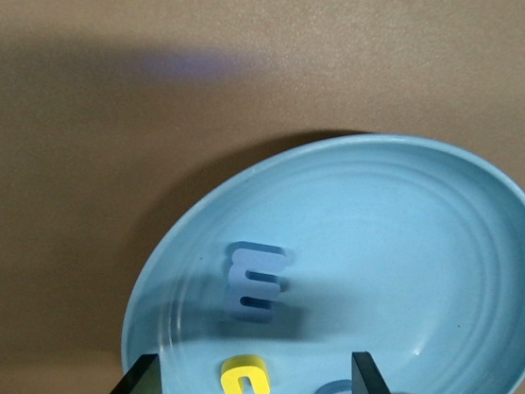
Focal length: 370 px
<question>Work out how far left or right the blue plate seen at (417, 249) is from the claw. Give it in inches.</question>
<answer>Just about 3.0in right.</answer>
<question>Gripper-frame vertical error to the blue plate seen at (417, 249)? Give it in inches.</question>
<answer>It's 1.9in up.</answer>
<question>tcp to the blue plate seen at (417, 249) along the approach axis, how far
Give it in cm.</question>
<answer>Approximately 1.5cm.</answer>
